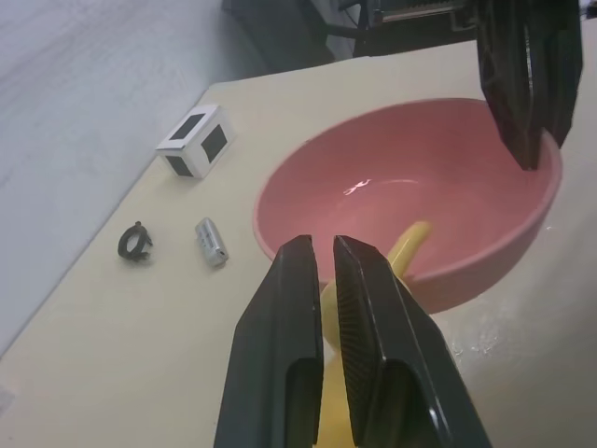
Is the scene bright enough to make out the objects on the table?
Yes, the lighting is bright enough to see the objects on the table.
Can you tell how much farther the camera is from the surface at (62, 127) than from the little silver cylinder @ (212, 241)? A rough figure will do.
approx. 14 cm
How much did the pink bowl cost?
The photo can't tell.
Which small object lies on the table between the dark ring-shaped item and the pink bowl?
A small silver cylinder lies between them.
